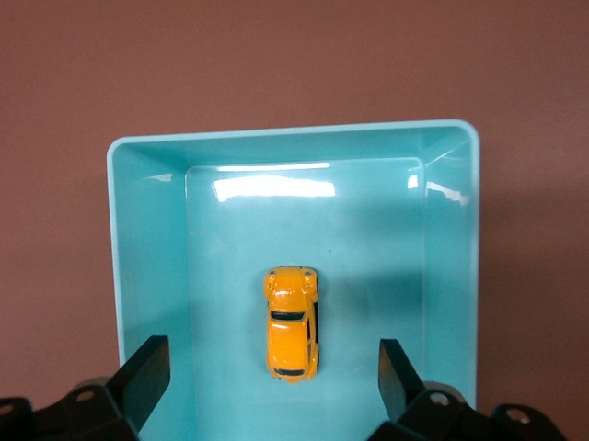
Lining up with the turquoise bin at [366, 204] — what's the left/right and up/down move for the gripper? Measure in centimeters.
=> It needs 7.2 centimetres right and 6.6 centimetres up.
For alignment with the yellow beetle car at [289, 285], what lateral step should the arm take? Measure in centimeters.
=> Looks like 0.3 centimetres right.
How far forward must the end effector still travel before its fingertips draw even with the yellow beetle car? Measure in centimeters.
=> Approximately 13.9 centimetres.
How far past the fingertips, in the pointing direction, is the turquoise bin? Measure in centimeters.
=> 16.1 centimetres from the fingertips.
